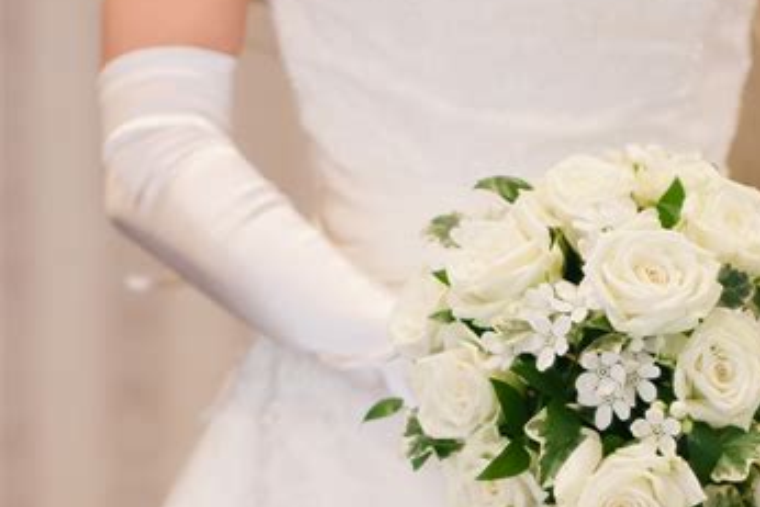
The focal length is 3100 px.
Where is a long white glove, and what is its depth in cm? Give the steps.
Position in the image: (229, 209)
Edges: (106, 64), (392, 380)
Span in the image = √((392 − 106)² + (380 − 64)²) = 426 px
Real span ≈ 25.2 cm
Depth = focal length × real span ÷ span in the image = 3100 × 25.2 ÷ 426 = 183.4 cm
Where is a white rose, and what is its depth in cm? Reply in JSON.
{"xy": [624, 503], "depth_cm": 152.0}
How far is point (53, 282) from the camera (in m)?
2.47
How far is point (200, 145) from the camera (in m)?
1.85
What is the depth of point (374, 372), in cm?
180.0
